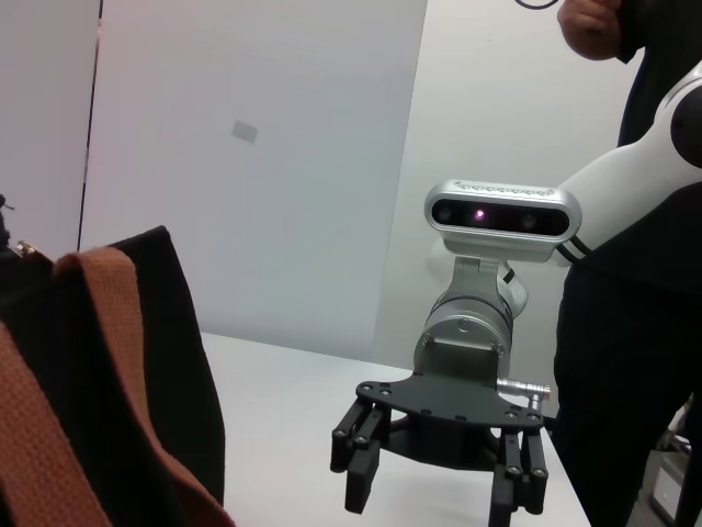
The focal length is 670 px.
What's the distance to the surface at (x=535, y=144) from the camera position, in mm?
1729 millimetres
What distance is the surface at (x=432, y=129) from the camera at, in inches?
68.1 inches
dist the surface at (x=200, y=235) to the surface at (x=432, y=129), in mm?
981 millimetres
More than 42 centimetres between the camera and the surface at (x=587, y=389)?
yep
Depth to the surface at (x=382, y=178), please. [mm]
876 millimetres
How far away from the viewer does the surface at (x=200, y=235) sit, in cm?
90.2 centimetres
